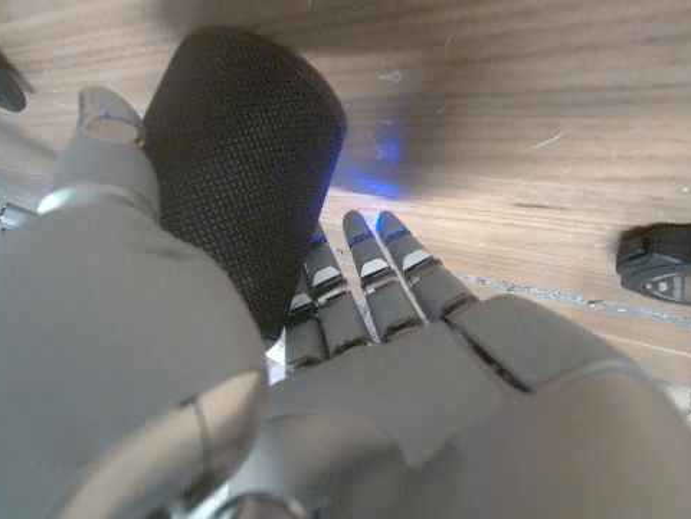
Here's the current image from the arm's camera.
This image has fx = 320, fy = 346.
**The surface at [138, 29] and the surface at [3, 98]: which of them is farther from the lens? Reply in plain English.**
From the camera's viewpoint, the farther of the surface at [138, 29] and the surface at [3, 98] is the surface at [3, 98].

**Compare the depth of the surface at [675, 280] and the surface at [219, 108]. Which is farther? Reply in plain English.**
Checking the surface at [675, 280] against the surface at [219, 108], the farther from the camera turns out to be the surface at [675, 280].

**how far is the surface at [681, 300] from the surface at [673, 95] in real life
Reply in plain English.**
A string stretched from the surface at [673, 95] to the surface at [681, 300] would measure 122 millimetres.

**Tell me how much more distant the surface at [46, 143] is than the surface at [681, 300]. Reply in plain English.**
Seen from the camera, the surface at [46, 143] lies further off than the surface at [681, 300] by about 158 millimetres.

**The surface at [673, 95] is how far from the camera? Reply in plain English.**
The distance between the camera and the surface at [673, 95] comes out to 95 millimetres.

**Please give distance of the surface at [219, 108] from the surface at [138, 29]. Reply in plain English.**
Straight-line distance, the surface at [219, 108] to the surface at [138, 29]: 76 millimetres.

